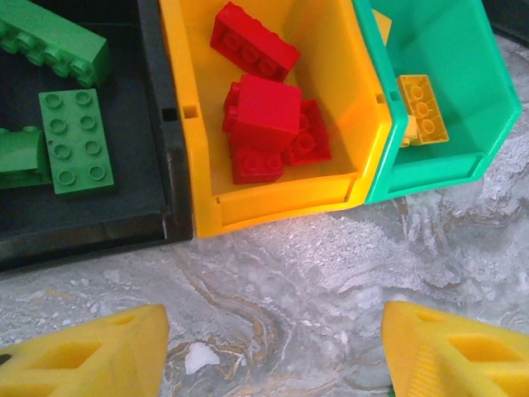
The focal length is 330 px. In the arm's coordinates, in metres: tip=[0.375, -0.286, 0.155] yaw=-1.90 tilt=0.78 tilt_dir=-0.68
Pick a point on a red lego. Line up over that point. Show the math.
Red lego: pixel (240, 36)
Where the gripper would land: (208, 303)
Offset right in the image ~ 0.007 m
Offset up in the image ~ 0.182 m
Image right, in the arm's axes = (cos(yaw), sin(yaw)) = (cos(-1.90), sin(-1.90)) = (-0.323, -0.946)
Image up, in the arm's axes = (-sin(yaw), cos(yaw)) = (0.946, -0.323)
Move = offset right * image right + offset up * image up = 0.007 * (-0.323, -0.946) + 0.182 * (0.946, -0.323) = (0.170, -0.065) m
Target = tip + move = (0.375, -0.286) + (0.170, -0.065) = (0.545, -0.351) m
Distance to move = sqrt(0.170**2 + (-0.065)**2) = 0.182 m
Lined up already (within 0.02 m)? 0.182 >= 0.02, so no
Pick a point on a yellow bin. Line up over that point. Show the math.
Yellow bin: pixel (335, 74)
Where the gripper would land: (208, 303)
Offset right in the image ~ 0.071 m
Offset up in the image ~ 0.152 m
Image right, in the arm's axes = (cos(yaw), sin(yaw)) = (cos(-1.90), sin(-1.90)) = (-0.323, -0.946)
Image up, in the arm's axes = (-sin(yaw), cos(yaw)) = (0.946, -0.323)
Move = offset right * image right + offset up * image up = 0.071 * (-0.323, -0.946) + 0.152 * (0.946, -0.323) = (0.121, -0.116) m
Target = tip + move = (0.375, -0.286) + (0.121, -0.116) = (0.496, -0.402) m
Distance to move = sqrt(0.121**2 + (-0.116)**2) = 0.168 m
Lined up already (within 0.02 m)? 0.168 >= 0.02, so no
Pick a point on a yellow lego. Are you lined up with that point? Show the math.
Yellow lego: pixel (416, 87)
Where the gripper would land: (208, 303)
Offset right in the image ~ 0.167 m
Offset up in the image ~ 0.180 m
Image right, in the arm's axes = (cos(yaw), sin(yaw)) = (cos(-1.90), sin(-1.90)) = (-0.323, -0.946)
Image up, in the arm's axes = (-sin(yaw), cos(yaw)) = (0.946, -0.323)
Move = offset right * image right + offset up * image up = 0.167 * (-0.323, -0.946) + 0.180 * (0.946, -0.323) = (0.116, -0.216) m
Target = tip + move = (0.375, -0.286) + (0.116, -0.216) = (0.491, -0.502) m
Distance to move = sqrt(0.116**2 + (-0.216)**2) = 0.245 m
Lined up (within 0.02 m)? 0.245 >= 0.02, so no
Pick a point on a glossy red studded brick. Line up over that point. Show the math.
Glossy red studded brick: pixel (309, 148)
Where the gripper would land: (208, 303)
Offset right in the image ~ 0.064 m
Offset up in the image ~ 0.107 m
Image right, in the arm's axes = (cos(yaw), sin(yaw)) = (cos(-1.90), sin(-1.90)) = (-0.323, -0.946)
Image up, in the arm's axes = (-sin(yaw), cos(yaw)) = (0.946, -0.323)
Move = offset right * image right + offset up * image up = 0.064 * (-0.323, -0.946) + 0.107 * (0.946, -0.323) = (0.081, -0.095) m
Target = tip + move = (0.375, -0.286) + (0.081, -0.095) = (0.456, -0.381) m
Distance to move = sqrt(0.081**2 + (-0.095)**2) = 0.125 m
Lined up already (within 0.02 m)? 0.125 >= 0.02, so no
